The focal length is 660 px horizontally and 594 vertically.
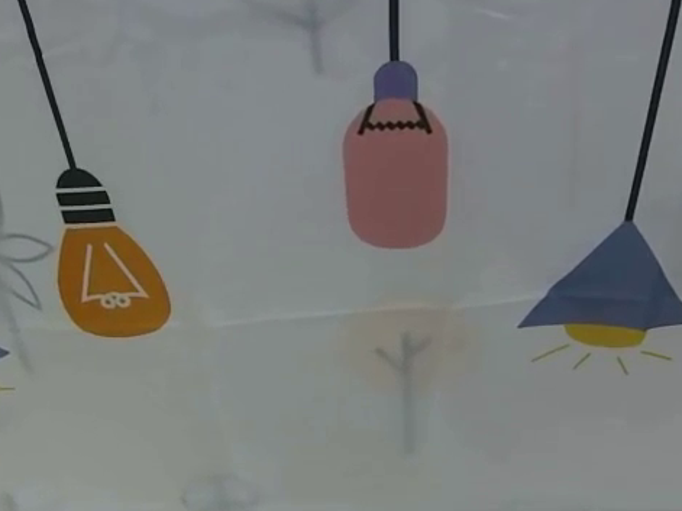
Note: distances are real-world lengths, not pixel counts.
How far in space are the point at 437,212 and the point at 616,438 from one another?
0.329 m

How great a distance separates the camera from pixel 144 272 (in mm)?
552

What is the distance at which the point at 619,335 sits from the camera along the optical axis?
59.6cm

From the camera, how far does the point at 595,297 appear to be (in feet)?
1.890

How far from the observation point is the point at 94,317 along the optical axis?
571mm

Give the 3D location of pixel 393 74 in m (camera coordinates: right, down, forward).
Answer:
(0.034, -0.137, 0.485)

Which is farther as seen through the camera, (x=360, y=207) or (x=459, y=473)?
(x=459, y=473)

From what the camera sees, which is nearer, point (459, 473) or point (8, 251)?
point (8, 251)

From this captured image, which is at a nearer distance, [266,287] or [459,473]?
[266,287]

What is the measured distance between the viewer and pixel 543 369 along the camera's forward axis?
0.616 metres

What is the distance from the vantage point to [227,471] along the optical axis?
2.221 feet

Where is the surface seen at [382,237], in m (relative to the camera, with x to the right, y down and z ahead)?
(0.032, -0.015, 0.539)

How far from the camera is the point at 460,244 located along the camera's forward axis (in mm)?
546

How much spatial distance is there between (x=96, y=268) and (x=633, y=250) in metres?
0.438

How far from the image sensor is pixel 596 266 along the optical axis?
562 millimetres

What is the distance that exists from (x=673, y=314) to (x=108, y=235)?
0.478 m

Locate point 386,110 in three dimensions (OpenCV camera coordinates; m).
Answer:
(0.030, -0.112, 0.496)

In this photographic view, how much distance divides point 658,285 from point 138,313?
43.8 cm

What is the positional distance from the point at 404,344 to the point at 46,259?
0.324 meters

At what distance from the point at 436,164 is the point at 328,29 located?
0.420ft

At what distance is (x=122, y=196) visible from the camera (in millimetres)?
519
